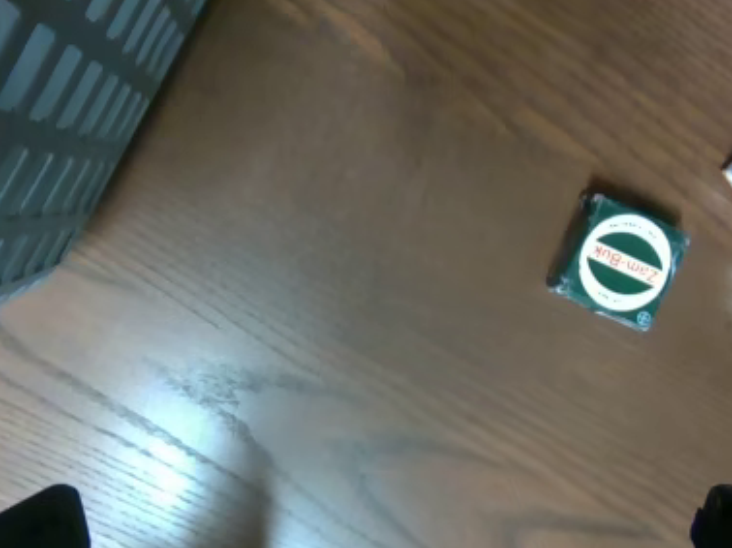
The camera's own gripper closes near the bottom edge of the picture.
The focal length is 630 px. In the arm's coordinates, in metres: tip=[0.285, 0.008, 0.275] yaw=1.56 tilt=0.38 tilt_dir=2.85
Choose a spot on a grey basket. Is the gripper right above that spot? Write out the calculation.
Grey basket: at (0, 78)
Going straight down, the gripper lands at: (331, 314)
Offset right in the image ≈ -0.097 m
Offset up in the image ≈ 0.087 m
Image right, in the arm's axes = (cos(yaw), sin(yaw)) = (cos(1.56), sin(1.56)) = (0.011, 1.000)
Image up, in the arm's axes = (-sin(yaw), cos(yaw)) = (-1.000, 0.011)
Move = offset right · image right + offset up · image up = -0.097 · (0.011, 1.000) + 0.087 · (-1.000, 0.011) = (-0.088, -0.096) m
Goal = tip + move = (0.285, 0.008) + (-0.088, -0.096) = (0.197, -0.088) m
Length of the move = √((-0.088)² + (-0.096)²) = 0.130 m
Lined up (within 0.02 m)? 0.130 ≥ 0.02, so no
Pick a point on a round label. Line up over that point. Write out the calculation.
Round label: at (624, 252)
Going straight down, the gripper lands at: (331, 314)
Offset right in the image ≈ 0.167 m
Offset up in the image ≈ 0.038 m
Image right, in the arm's axes = (cos(yaw), sin(yaw)) = (cos(1.56), sin(1.56)) = (0.011, 1.000)
Image up, in the arm's axes = (-sin(yaw), cos(yaw)) = (-1.000, 0.011)
Move = offset right · image right + offset up · image up = 0.167 · (0.011, 1.000) + 0.038 · (-1.000, 0.011) = (-0.036, 0.167) m
Goal = tip + move = (0.285, 0.008) + (-0.036, 0.167) = (0.249, 0.175) m
Length of the move = √((-0.036)² + 0.167²) = 0.171 m
Lined up to begin with (within 0.02 m)? 0.171 ≥ 0.02, so no
